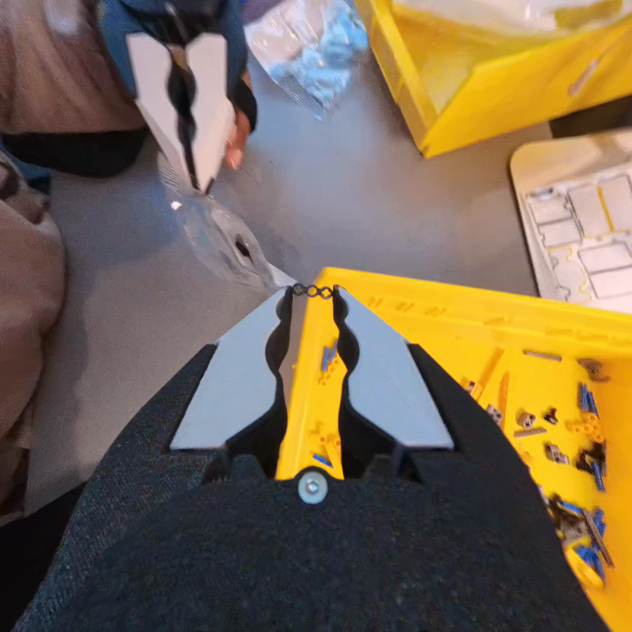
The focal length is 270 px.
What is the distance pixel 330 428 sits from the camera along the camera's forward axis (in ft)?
0.823

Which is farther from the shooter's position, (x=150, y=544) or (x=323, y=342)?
(x=323, y=342)

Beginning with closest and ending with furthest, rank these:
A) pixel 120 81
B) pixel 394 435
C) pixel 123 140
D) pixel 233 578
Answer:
pixel 233 578
pixel 394 435
pixel 120 81
pixel 123 140

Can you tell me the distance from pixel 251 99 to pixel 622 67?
342mm

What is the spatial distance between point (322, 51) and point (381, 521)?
1.466ft

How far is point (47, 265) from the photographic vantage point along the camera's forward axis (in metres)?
0.271

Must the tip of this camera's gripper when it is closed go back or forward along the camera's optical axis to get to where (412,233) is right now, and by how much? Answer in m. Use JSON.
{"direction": "forward", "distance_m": 0.132}

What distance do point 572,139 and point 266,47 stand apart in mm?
354

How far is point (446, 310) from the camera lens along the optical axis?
19.5cm

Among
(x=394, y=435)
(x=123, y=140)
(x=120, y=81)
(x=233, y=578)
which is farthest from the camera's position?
(x=123, y=140)

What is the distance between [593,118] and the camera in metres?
0.294

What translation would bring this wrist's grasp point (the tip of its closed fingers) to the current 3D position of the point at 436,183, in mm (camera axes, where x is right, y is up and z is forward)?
(133, 132, 139)

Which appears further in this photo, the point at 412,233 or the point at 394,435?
the point at 412,233

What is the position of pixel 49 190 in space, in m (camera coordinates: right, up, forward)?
(-0.316, 0.149, 0.314)

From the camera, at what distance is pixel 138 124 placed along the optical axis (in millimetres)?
298

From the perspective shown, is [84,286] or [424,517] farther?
[84,286]

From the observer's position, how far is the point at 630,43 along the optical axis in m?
0.216

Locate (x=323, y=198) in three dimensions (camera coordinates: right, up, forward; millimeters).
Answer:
(9, 130, 295)

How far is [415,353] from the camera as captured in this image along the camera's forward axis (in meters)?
0.090

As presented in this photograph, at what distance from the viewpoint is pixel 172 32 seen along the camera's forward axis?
7.21 inches

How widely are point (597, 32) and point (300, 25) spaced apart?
288mm

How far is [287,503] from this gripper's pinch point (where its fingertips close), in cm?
11.5

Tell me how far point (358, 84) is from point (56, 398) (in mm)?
481

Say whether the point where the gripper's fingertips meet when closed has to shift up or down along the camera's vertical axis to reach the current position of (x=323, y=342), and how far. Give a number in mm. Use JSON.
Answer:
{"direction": "down", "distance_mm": 41}

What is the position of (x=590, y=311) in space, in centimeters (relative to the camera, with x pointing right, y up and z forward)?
(16.8, 0.3, 16.3)

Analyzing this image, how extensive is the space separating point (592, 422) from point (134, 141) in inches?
21.61

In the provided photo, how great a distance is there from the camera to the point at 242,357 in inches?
3.48
